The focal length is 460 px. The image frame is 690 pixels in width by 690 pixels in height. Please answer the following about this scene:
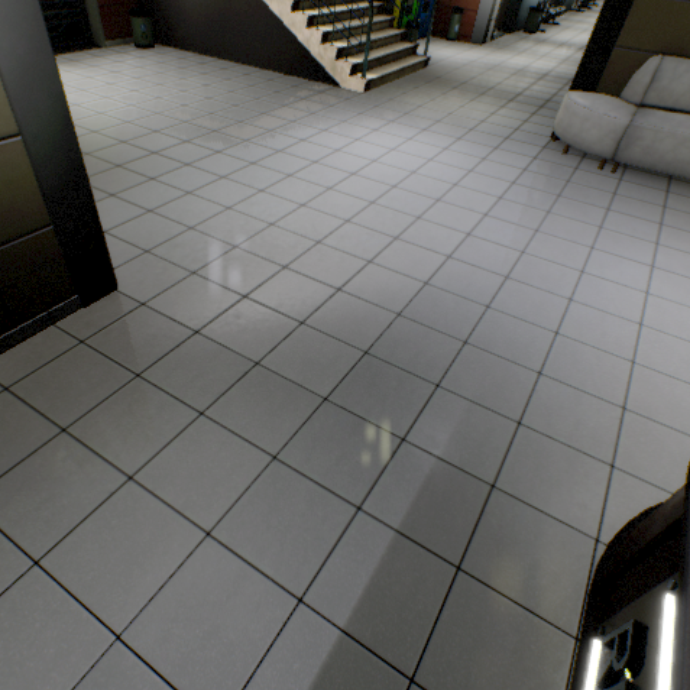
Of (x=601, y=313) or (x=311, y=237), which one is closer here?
(x=601, y=313)

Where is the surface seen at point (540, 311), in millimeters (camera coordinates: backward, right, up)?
(-3589, 1445, 240)

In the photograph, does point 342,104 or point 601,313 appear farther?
point 342,104

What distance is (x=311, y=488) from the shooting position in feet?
7.34

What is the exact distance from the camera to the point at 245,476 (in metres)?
2.24

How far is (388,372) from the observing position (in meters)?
2.91

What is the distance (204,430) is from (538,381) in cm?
207

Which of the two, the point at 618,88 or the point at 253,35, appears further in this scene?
the point at 253,35

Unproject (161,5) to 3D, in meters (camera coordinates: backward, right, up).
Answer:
(-8.80, -3.49, 6.39)

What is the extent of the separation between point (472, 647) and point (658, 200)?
5437 mm

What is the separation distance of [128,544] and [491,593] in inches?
62.1

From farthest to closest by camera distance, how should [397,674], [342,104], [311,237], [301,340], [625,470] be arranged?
[342,104]
[311,237]
[301,340]
[625,470]
[397,674]

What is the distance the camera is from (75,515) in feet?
6.51

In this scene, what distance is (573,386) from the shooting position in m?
3.00

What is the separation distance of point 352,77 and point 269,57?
1.71m

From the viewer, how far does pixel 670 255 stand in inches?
176

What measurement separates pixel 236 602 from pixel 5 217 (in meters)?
2.31

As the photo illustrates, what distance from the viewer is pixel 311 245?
3.99 meters

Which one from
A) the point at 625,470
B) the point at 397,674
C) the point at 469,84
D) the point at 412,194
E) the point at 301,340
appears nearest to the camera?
the point at 397,674

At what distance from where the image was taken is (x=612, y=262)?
14.0 ft

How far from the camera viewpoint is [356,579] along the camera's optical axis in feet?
6.36

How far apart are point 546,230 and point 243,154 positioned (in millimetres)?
3359

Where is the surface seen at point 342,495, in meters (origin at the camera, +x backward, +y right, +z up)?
(-2.23, -0.02, -0.74)
